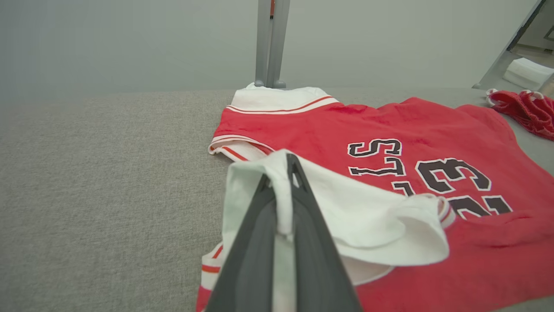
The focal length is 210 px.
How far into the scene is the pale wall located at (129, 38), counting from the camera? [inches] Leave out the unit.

19.0

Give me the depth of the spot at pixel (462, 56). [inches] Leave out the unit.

31.0

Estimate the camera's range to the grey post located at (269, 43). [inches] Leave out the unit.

22.8

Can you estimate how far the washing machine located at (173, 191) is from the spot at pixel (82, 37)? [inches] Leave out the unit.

can't see any washing machine

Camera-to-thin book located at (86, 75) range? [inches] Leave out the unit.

not visible

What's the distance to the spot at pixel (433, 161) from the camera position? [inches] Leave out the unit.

9.0

